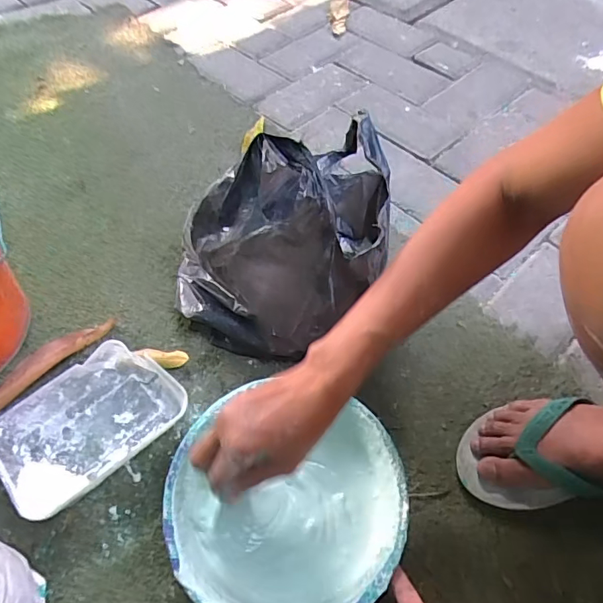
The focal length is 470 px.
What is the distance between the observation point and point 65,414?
0.502m

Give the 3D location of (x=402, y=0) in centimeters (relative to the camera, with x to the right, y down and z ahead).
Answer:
(22.1, -65.7, 100.7)

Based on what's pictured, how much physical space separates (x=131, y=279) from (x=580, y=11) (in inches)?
42.16

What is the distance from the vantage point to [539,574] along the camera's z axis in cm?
43.5

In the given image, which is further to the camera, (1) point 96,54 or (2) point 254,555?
(1) point 96,54

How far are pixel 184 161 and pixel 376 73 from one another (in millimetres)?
410

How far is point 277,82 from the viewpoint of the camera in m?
0.867

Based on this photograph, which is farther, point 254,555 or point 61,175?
point 61,175

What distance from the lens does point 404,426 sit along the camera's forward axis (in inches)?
19.95

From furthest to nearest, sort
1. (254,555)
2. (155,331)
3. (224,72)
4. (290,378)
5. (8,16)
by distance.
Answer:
(8,16), (224,72), (155,331), (254,555), (290,378)

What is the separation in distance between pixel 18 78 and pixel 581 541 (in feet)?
3.560

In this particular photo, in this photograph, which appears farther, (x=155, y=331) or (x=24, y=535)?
(x=155, y=331)

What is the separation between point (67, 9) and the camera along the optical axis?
1.067 meters

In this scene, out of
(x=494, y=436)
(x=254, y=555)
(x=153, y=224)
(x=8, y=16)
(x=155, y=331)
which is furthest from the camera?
(x=8, y=16)

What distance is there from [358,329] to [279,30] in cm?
87.0

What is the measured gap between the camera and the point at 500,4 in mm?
999

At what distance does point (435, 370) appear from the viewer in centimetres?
53.8

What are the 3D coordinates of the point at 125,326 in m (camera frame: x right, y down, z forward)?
(-0.208, 0.029, 0.560)

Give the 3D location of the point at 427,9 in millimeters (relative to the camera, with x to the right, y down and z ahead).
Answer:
(274, -634, 1001)

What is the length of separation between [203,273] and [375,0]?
0.820 metres

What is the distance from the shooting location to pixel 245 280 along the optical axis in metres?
0.471

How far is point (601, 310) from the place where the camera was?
20.0cm

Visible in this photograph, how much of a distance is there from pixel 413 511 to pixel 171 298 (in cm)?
36.2
